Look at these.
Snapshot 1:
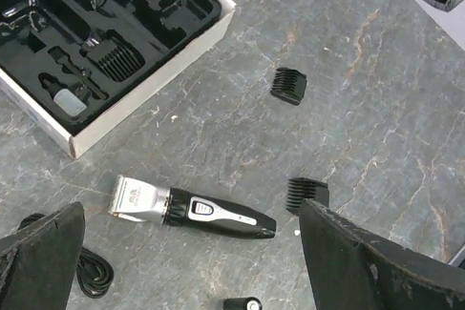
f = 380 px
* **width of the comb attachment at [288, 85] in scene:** 4.4 centimetres
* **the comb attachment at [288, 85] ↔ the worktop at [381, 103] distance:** 15.2 centimetres
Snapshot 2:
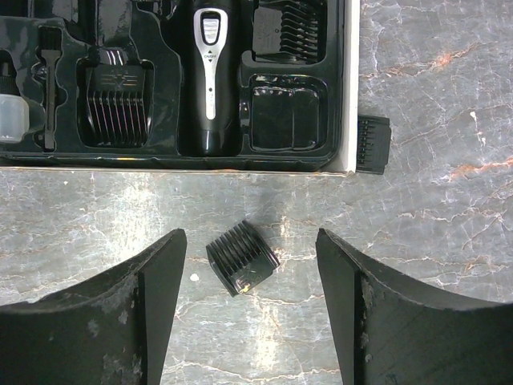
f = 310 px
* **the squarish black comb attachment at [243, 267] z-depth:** 26.1 centimetres
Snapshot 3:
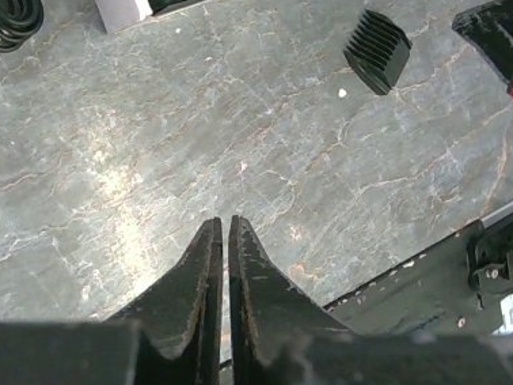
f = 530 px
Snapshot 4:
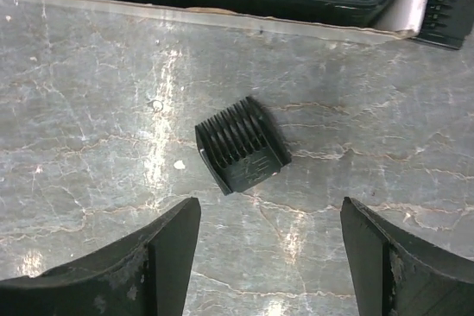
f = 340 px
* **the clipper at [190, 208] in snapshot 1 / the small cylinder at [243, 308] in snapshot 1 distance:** 10.8 centimetres
